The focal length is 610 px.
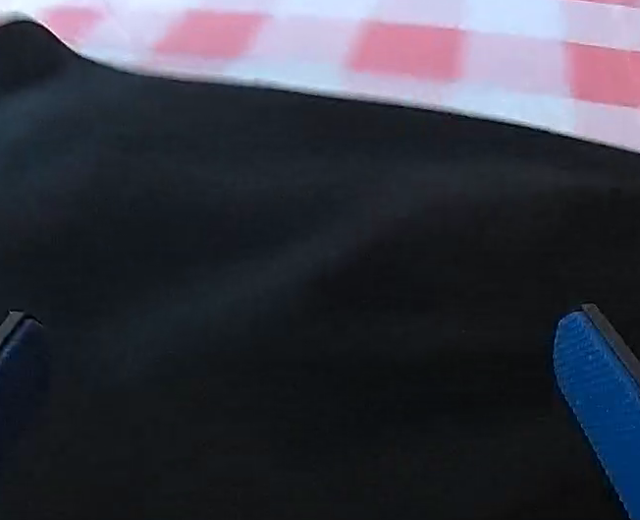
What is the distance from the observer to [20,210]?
8.03 inches

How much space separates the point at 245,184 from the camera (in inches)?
8.14

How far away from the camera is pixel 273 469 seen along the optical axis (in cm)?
15.2

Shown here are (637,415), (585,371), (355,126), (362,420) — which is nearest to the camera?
(637,415)

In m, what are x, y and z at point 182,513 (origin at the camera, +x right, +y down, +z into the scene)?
(-0.035, 0.067, 0.147)

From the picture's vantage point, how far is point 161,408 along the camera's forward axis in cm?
16.5

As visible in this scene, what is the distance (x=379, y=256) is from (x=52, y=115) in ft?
0.502

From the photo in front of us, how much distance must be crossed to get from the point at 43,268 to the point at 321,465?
0.368 ft

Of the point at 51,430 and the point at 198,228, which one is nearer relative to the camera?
the point at 51,430

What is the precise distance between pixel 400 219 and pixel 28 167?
14.4 centimetres

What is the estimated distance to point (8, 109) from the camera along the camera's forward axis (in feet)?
0.830

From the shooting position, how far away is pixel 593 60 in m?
0.283

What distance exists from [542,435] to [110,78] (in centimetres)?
22.6

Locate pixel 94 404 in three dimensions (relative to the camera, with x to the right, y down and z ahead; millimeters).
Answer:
(-64, 44, 166)

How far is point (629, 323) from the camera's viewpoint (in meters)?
0.154

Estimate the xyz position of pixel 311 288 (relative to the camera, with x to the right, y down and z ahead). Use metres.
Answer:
(-0.002, 0.009, 0.182)

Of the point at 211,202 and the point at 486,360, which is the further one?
the point at 211,202

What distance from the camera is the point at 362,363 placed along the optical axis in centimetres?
16.7

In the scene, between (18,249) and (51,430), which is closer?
(51,430)

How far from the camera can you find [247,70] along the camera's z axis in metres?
0.294

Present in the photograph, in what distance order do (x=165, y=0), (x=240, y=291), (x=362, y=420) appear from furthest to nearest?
(x=165, y=0)
(x=240, y=291)
(x=362, y=420)

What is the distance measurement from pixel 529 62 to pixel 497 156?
0.111 m

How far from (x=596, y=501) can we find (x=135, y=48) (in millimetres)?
312
